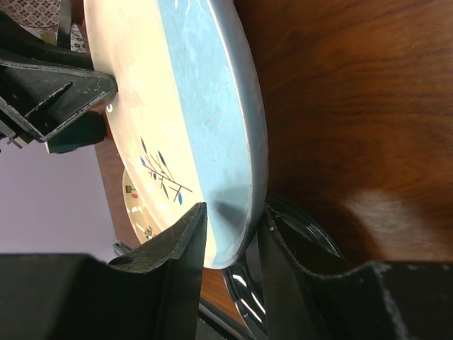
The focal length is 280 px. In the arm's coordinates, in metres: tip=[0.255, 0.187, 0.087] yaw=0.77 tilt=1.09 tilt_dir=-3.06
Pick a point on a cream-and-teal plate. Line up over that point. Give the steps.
Cream-and-teal plate: pixel (186, 112)
Going straight down, the gripper lands at: (312, 186)
Offset right in the picture ≈ -0.035 m
Offset up in the picture ≈ 0.048 m
Picture right, in the arm's axes = (cos(yaw), sin(yaw)) = (cos(0.77), sin(0.77)) = (0.718, 0.696)
Picture up, in the arm's axes = (-sin(yaw), cos(yaw)) = (-0.696, 0.718)
Move = offset right × picture right + offset up × picture up = -0.035 × (0.718, 0.696) + 0.048 × (-0.696, 0.718) = (-0.059, 0.010) m
New position = tip + move = (0.255, 0.187) + (-0.059, 0.010) = (0.196, 0.197) m
Length of the move = √((-0.059)² + 0.010²) = 0.060 m
Lined up before moving (within 0.02 m)? 0.060 ≥ 0.02, so no
